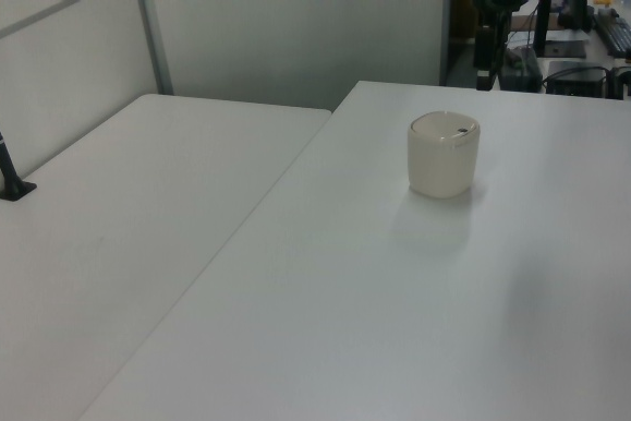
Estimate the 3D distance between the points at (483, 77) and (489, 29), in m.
0.08
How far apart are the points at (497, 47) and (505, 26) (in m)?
0.03
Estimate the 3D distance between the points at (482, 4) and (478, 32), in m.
0.04
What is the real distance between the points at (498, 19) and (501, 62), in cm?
12.4
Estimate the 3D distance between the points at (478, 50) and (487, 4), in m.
0.06
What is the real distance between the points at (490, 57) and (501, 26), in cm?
5.8
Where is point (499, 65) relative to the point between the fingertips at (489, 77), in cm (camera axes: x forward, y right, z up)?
2.7, 2.3, 2.7
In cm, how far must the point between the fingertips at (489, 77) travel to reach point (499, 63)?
4.5
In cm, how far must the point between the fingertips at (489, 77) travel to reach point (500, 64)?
4.5
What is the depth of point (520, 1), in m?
0.94
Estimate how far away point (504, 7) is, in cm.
93.9
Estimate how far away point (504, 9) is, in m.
0.94
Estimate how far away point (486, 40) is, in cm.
94.2
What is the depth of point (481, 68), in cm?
96.7
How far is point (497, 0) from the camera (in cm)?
93.4
